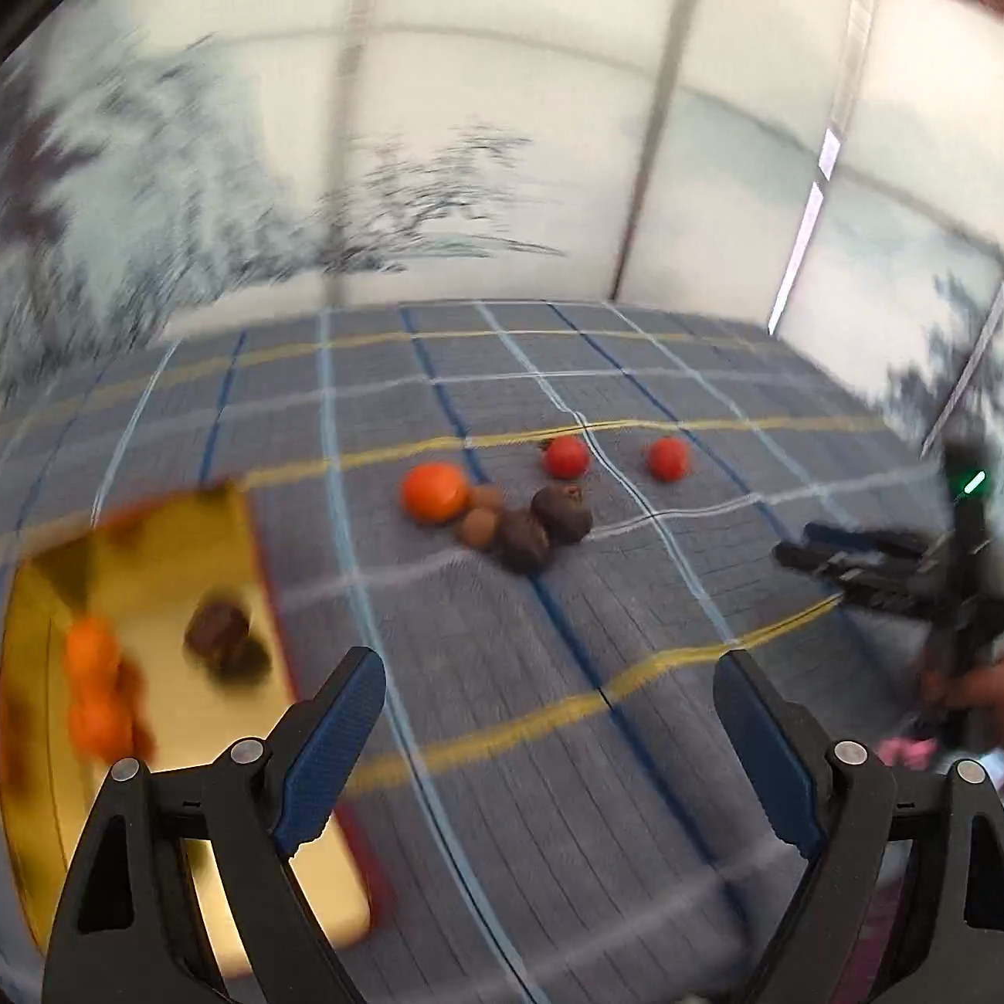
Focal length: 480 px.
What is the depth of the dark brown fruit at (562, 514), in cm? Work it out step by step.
Actual size ≈ 3.8 cm
Opposite edges: (549, 486), (575, 542)
Size in pixels = sqrt((575 - 549)^2 + (542 - 486)^2) = 62 px
Distance from the camera = focal length * actual size / size in pixels = 480 * 3.8 / 62 = 29.4 cm
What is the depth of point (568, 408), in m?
0.427
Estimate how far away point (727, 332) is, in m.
0.712
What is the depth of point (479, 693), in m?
0.221
